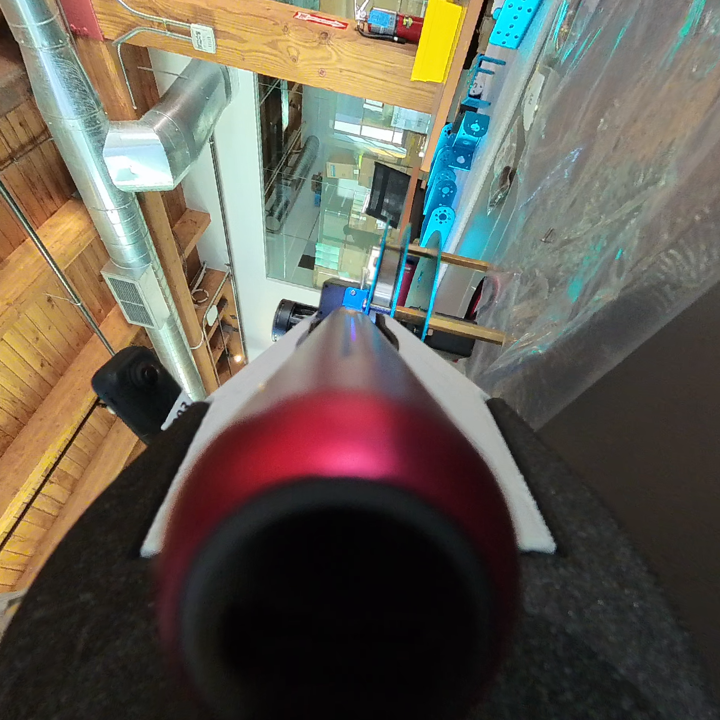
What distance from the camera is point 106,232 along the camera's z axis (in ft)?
9.840

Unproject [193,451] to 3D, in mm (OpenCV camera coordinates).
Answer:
(-34, 19, 79)

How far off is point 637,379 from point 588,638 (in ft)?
0.255

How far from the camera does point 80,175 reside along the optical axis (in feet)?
8.533

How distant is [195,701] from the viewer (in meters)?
0.043

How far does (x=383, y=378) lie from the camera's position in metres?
0.065

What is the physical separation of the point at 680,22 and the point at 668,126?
37 mm

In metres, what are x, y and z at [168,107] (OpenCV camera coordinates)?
(-1.392, -1.815, 2.803)

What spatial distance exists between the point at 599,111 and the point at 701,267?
0.356 feet

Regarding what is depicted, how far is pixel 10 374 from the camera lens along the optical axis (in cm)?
302.5

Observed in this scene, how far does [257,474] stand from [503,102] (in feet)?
1.263

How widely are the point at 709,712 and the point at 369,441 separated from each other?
51mm

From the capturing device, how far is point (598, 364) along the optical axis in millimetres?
126

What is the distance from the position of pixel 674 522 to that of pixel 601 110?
0.161 metres

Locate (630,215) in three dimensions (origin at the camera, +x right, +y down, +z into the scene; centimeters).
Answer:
(8.6, -4.6, 12.8)

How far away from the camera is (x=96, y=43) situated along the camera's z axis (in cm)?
237.9

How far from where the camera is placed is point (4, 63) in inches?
87.24

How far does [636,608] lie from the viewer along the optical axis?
56 millimetres
